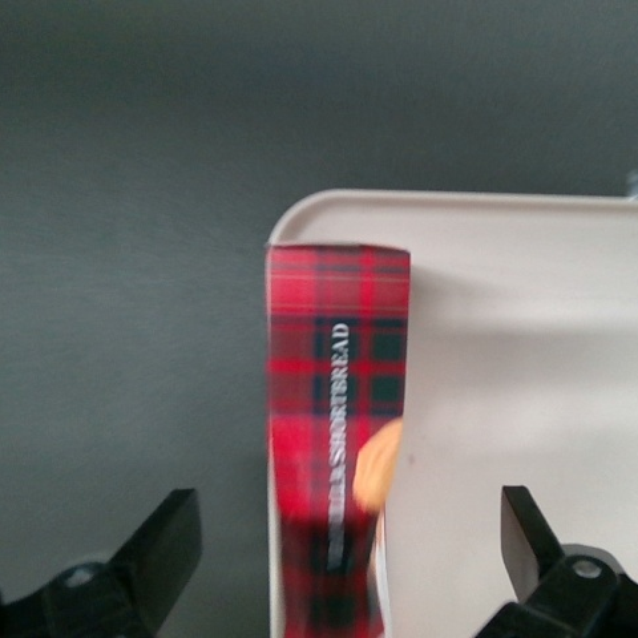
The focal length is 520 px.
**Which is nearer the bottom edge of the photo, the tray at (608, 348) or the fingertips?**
The fingertips.

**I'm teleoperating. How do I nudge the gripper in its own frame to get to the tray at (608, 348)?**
5.0 inches right; 0.9 inches up; 4.0 inches forward.

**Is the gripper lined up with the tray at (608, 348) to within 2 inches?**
Nope.

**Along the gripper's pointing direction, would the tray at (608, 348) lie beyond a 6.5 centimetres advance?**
Yep.

